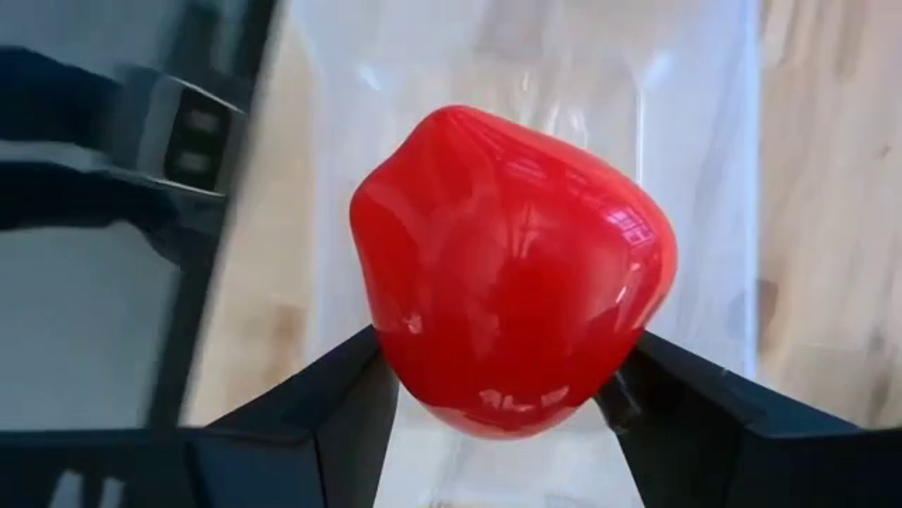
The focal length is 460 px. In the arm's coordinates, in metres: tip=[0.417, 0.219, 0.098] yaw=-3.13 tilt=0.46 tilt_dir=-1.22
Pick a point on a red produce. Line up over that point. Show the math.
Red produce: pixel (515, 268)
Where the gripper would land: (503, 335)
Gap right in the picture ≈ 0.005 m
Gap up in the picture ≈ 0.014 m
Picture right, in the arm's axes = (cos(yaw), sin(yaw)) = (cos(-3.13), sin(-3.13)) = (-1.000, -0.012)
Picture up, in the arm's axes = (-sin(yaw), cos(yaw)) = (0.012, -1.000)
Move = gap right · picture right + gap up · picture up = 0.005 · (-1.000, -0.012) + 0.014 · (0.012, -1.000) = (-0.005, -0.014) m
Goal = tip + move = (0.417, 0.219) + (-0.005, -0.014) = (0.412, 0.205) m
Length of the move = √((-0.005)² + (-0.014)²) = 0.015 m
Lined up already (within 0.02 m)? 0.015 < 0.02, so yes
